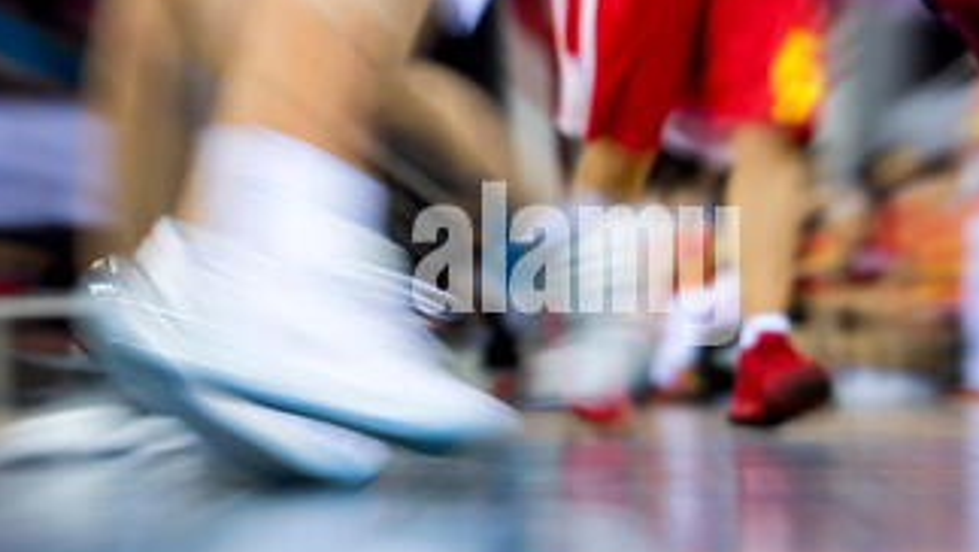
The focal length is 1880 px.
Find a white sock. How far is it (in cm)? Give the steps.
Position in the image: (283, 195)
Endpoints: (195, 168), (383, 225)
Apparent span = sqrt((383 - 195)^2 + (225 - 168)^2) = 196 px
True span ≈ 12.8 cm
Distance = focal length * true span / apparent span = 1880 * 12.8 / 196 = 122.8 cm
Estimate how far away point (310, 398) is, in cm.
119.2
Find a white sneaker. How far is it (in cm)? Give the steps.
Position in the image: (286, 338)
Endpoints: (89, 283), (510, 410)
Apparent span = sqrt((510 - 89)^2 + (410 - 283)^2) = 440 px
True span ≈ 28.1 cm
Distance = focal length * true span / apparent span = 1880 * 28.1 / 440 = 120.1 cm
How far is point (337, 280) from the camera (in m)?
1.221
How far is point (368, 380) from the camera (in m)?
1.196
